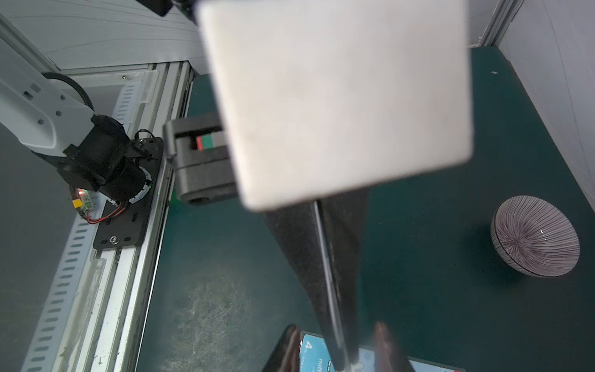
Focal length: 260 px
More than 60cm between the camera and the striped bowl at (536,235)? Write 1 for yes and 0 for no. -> 0
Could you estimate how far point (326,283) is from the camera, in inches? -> 4in
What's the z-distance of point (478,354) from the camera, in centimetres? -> 33cm
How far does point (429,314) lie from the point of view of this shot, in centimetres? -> 36cm
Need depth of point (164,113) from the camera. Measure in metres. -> 0.59m
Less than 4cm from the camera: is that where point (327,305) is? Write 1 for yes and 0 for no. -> 0
